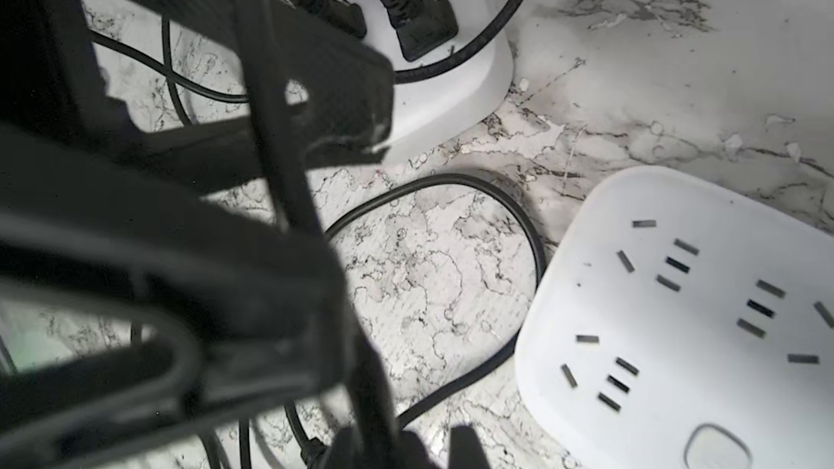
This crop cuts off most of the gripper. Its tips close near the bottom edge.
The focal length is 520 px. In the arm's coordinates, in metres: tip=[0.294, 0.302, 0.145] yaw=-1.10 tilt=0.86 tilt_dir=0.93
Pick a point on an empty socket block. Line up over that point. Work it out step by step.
Empty socket block: at (709, 360)
Spot straight below the gripper: (547, 399)
Error right in the picture: about 0.052 m
Error up in the picture: about 0.013 m
Picture right, in the arm's axes = (cos(yaw), sin(yaw)) = (cos(-1.10), sin(-1.10)) = (0.454, -0.891)
Picture up, in the arm's axes = (-sin(yaw), cos(yaw)) = (0.891, 0.454)
Move = error right * picture right + error up * picture up = 0.052 * (0.454, -0.891) + 0.013 * (0.891, 0.454) = (0.035, -0.040) m
Goal = tip + move = (0.294, 0.302) + (0.035, -0.040) = (0.329, 0.262) m
Length of the move = sqrt(0.035^2 + (-0.040)^2) = 0.053 m
Lined up to begin with (within 0.02 m)? 0.053 >= 0.02, so no
